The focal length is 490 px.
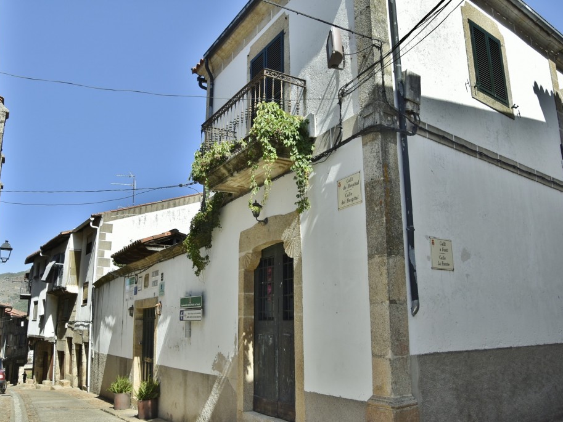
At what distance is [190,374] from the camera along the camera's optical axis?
879 cm

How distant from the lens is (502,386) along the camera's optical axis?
19.0 ft

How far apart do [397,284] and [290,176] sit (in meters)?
2.40

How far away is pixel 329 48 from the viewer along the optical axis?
599 centimetres

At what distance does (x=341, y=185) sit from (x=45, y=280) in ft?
68.4

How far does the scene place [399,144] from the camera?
5434 mm

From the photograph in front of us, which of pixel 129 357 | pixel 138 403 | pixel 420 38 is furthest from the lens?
pixel 129 357

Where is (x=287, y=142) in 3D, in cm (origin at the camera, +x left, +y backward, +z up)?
(-8, -621, 87)

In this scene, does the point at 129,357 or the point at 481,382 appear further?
the point at 129,357

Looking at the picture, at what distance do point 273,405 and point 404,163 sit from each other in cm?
369

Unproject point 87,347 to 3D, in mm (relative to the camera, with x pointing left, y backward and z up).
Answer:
(6789, -17074, -4763)

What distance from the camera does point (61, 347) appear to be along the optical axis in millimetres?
21760

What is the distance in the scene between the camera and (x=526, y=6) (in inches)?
310

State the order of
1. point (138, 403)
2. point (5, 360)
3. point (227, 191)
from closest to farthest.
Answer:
point (227, 191) < point (138, 403) < point (5, 360)

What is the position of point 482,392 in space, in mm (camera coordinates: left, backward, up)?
(-2269, -5517, -2053)

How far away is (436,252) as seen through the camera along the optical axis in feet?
17.8

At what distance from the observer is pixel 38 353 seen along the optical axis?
2690cm

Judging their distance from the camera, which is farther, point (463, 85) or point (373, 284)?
point (463, 85)

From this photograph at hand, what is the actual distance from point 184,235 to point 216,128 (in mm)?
4916

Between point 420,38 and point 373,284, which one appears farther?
point 420,38

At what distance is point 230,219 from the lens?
816cm

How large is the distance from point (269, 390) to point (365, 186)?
3.25m

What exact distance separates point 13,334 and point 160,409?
43.3 m
